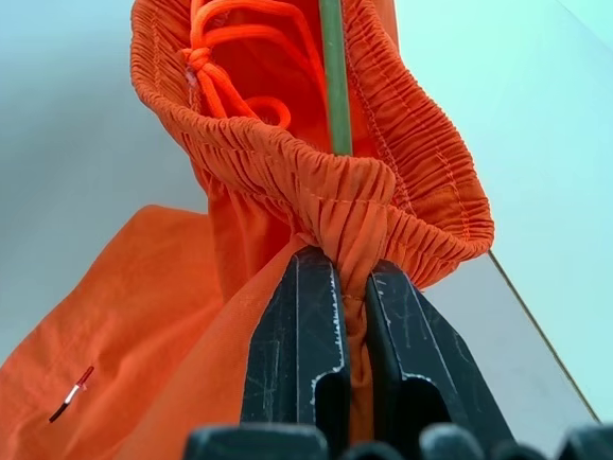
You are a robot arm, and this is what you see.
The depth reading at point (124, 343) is ten inches.
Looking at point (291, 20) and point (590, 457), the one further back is point (291, 20).
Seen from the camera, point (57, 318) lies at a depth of ten inches.
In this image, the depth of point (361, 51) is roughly five inches.
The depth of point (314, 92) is six inches.
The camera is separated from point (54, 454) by nine inches.
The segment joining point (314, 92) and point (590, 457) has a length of six inches.
